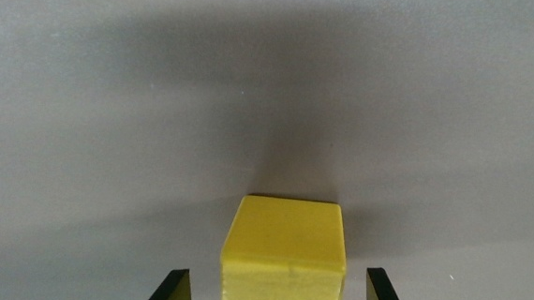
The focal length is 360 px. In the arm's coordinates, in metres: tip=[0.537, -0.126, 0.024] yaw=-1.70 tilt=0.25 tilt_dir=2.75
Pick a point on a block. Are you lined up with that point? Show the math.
Block: at (283, 282)
Spot straight below the gripper: (278, 280)
Error right in the image ≈ 0.004 m
Error up in the image ≈ 0.014 m
Image right, in the arm's axes = (cos(yaw), sin(yaw)) = (cos(-1.70), sin(-1.70)) = (-0.129, -0.992)
Image up, in the arm's axes = (-sin(yaw), cos(yaw)) = (0.992, -0.129)
Move = error right × image right + error up × image up = 0.004 × (-0.129, -0.992) + 0.014 × (0.992, -0.129) = (0.013, -0.006) m
Target = tip + move = (0.537, -0.126) + (0.013, -0.006) = (0.550, -0.132) m
Length of the move = √(0.013² + (-0.006)²) = 0.014 m
Lined up (within 0.02 m)? 0.014 < 0.02, so yes
